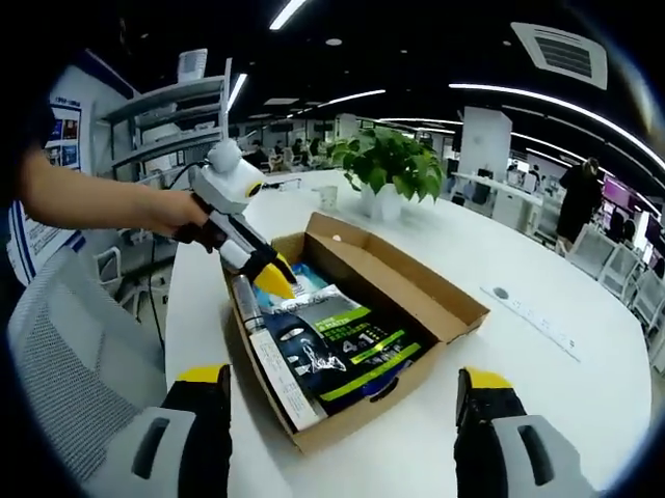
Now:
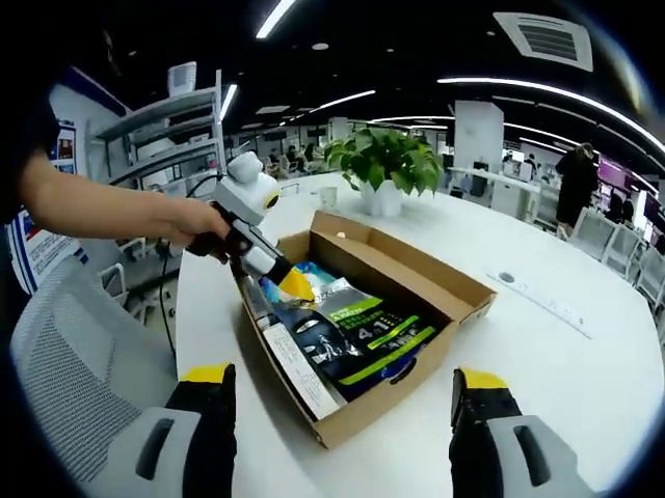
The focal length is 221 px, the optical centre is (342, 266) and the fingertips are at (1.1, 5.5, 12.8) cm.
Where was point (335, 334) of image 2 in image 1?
[319, 345]
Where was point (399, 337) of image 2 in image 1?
[383, 353]
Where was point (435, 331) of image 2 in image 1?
[421, 348]
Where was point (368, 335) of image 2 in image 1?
[352, 348]
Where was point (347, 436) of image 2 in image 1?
[325, 447]
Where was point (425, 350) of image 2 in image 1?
[409, 370]
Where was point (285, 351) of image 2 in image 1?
[269, 357]
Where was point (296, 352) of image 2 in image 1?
[280, 360]
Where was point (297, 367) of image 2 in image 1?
[281, 376]
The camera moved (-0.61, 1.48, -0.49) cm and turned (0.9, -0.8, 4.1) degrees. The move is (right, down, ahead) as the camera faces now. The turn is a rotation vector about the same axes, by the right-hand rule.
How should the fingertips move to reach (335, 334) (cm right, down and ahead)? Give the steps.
Same point in image 1: (319, 345)
Lens distortion: too large to triangulate
Estimated depth ~ 19.9 cm
Right of the camera ~ -0.7 cm
Down from the camera ~ 6.4 cm
From the fingertips = (right, down, depth) - fingertips = (-0.7, 6.4, 19.9) - (1.1, 5.5, 12.8) = (-1.8, 0.9, 7.1) cm
Between the fingers? no
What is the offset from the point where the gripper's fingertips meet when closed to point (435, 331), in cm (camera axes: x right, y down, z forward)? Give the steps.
Same point in image 1: (421, 348)
Lens distortion: too large to triangulate
Estimated depth ~ 19.6 cm
Right of the camera ~ 9.1 cm
Down from the camera ~ 6.4 cm
From the fingertips = (right, down, depth) - fingertips = (9.1, 6.4, 19.6) - (1.1, 5.5, 12.8) = (8.0, 0.9, 6.8) cm
Between the fingers? no
